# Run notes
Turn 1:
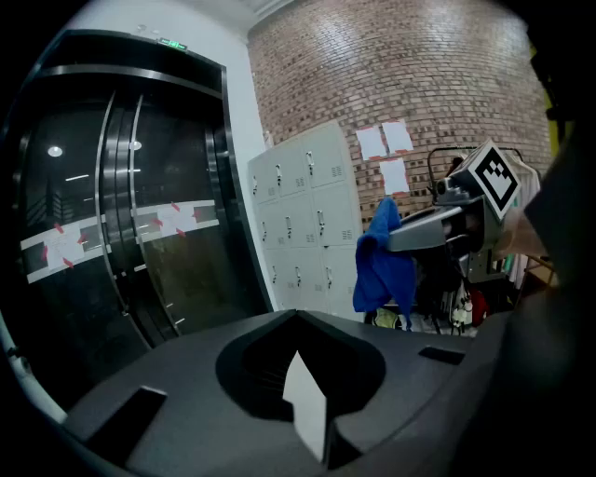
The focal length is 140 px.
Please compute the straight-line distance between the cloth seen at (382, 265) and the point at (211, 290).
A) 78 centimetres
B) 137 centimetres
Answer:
B
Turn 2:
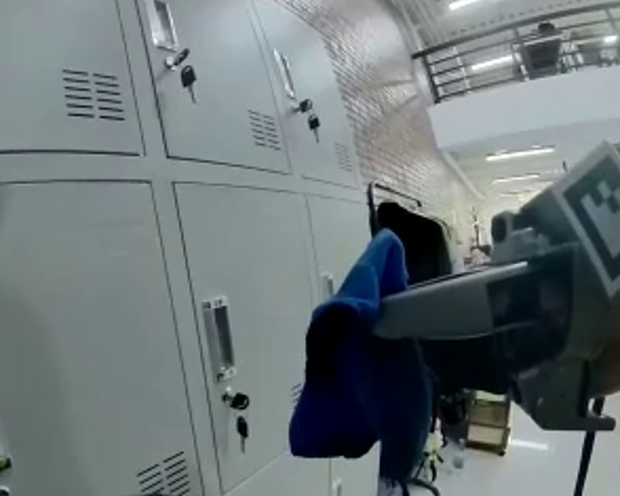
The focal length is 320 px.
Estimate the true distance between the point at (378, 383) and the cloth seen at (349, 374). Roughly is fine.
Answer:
2 centimetres
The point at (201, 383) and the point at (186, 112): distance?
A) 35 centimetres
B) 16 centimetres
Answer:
A
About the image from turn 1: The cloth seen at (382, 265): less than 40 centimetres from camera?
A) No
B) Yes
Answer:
B
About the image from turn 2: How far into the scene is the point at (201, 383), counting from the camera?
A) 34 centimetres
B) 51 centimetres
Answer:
A
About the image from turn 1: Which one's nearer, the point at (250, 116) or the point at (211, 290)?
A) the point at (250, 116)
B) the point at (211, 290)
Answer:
B
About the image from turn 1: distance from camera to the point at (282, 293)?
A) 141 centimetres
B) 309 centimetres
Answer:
A
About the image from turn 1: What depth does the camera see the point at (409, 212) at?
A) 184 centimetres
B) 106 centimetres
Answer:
B
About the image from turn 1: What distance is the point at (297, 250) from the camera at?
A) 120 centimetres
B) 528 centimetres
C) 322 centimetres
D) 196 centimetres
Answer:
A
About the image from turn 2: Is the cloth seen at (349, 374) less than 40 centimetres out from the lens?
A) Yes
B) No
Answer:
A
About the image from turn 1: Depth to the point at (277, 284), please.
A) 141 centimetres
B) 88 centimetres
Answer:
A
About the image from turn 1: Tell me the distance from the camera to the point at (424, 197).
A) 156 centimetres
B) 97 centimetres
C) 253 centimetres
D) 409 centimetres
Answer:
B
